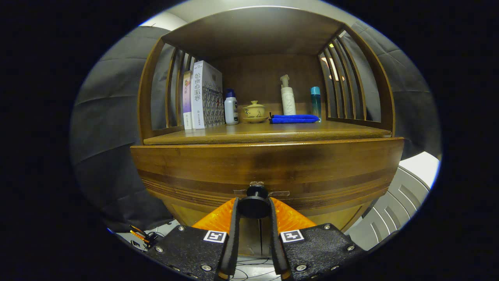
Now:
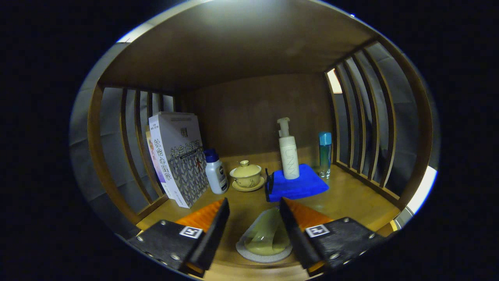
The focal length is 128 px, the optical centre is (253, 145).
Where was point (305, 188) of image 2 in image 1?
[300, 117]
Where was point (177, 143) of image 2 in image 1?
[209, 81]
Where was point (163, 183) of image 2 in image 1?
[185, 113]
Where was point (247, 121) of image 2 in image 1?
[258, 80]
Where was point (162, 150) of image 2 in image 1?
[200, 79]
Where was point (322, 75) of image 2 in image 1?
[315, 56]
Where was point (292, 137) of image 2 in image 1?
[290, 88]
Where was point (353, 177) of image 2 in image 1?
[341, 122]
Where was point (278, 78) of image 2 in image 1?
[283, 55]
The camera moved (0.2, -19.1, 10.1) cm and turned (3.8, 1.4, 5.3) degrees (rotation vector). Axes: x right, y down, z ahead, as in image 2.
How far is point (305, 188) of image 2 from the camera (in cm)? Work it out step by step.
Same point in image 1: (300, 117)
Lens distortion: too large to triangulate
Depth ≈ 24.9 cm
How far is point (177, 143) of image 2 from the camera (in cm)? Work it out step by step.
Same point in image 1: (209, 81)
Lens distortion: too large to triangulate
Depth ≈ 25.1 cm
